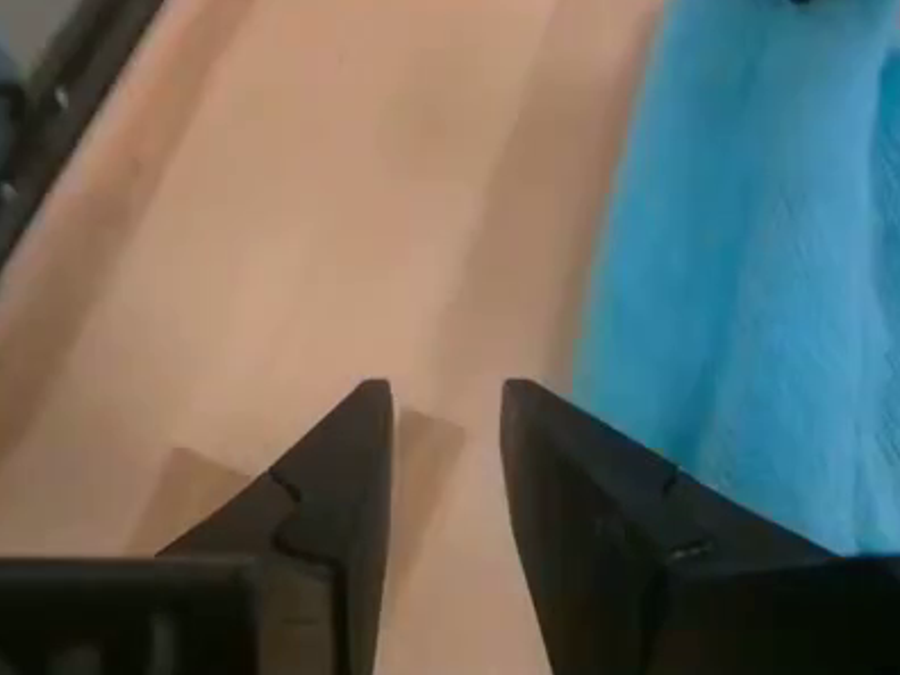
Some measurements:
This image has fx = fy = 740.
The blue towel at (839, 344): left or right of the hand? right
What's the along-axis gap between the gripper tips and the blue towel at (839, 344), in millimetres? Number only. 49
